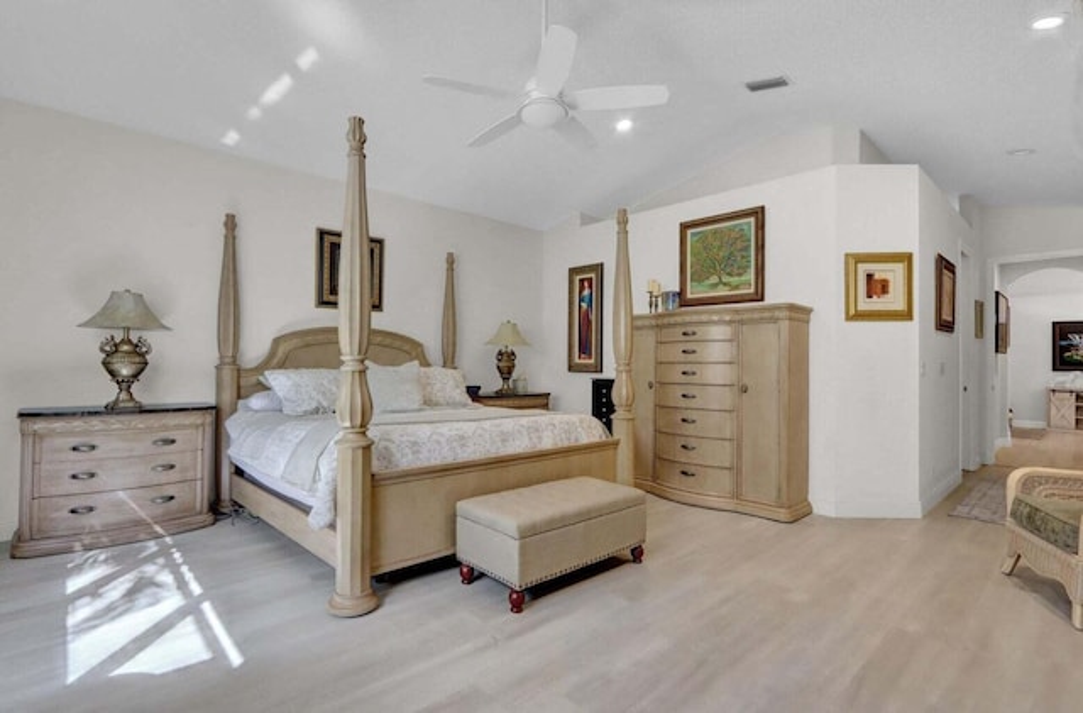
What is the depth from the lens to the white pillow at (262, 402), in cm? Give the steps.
Edges: (238, 402), (281, 404)
Actual size parallel to the image plane ≈ 30.0 cm
Size in the image = √((281 - 238)² + (404 - 402)²) = 43 px
Focal length ≈ 550 px
Distance = focal length · actual size / size in the image = 550 · 30.0 / 43 = 383.7 cm
